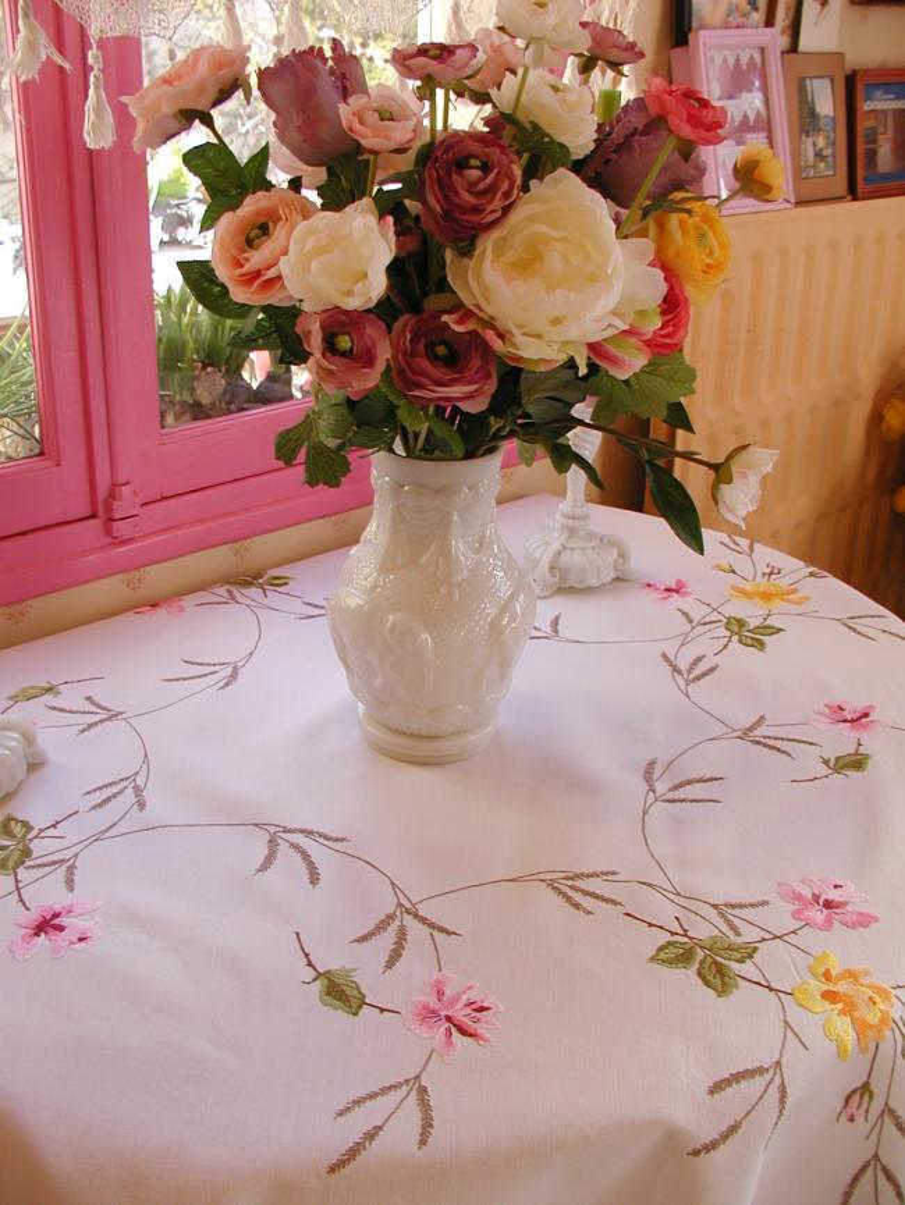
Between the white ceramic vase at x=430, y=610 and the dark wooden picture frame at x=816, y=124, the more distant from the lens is the dark wooden picture frame.
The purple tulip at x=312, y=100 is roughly 0.3 ft across.
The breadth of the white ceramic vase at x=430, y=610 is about 0.5 ft.
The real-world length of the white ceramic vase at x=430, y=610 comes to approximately 0.8 ft.
